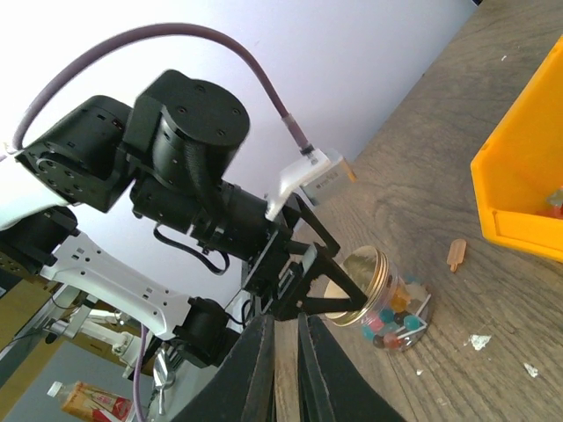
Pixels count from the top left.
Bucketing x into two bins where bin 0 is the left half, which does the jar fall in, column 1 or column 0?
column 1
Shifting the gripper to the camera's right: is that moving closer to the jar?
yes
